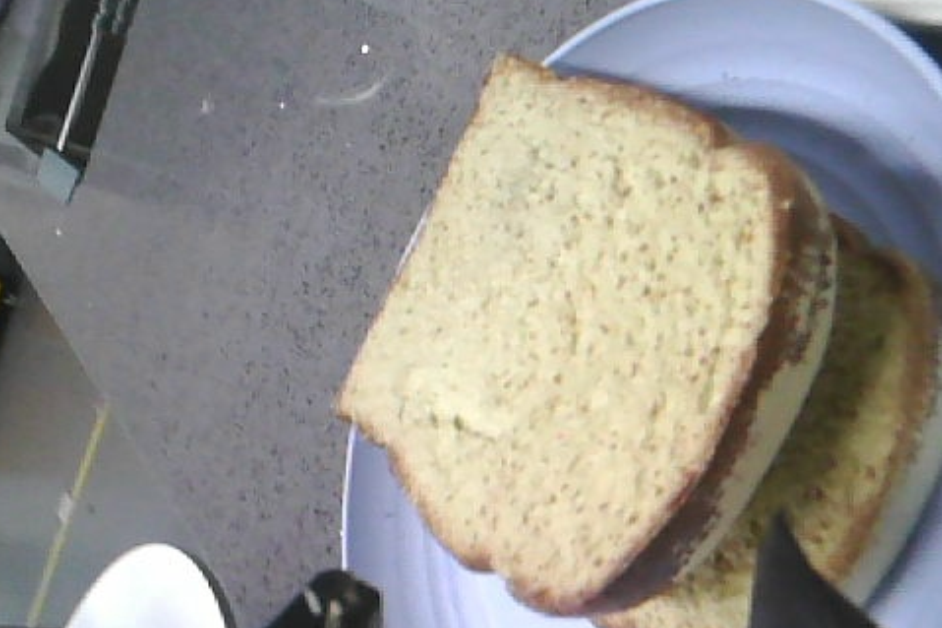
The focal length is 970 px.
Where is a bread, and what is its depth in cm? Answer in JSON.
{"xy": [581, 373], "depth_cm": 20.1}
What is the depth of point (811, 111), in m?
0.228
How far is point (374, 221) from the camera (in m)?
0.411
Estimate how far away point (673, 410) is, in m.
0.182
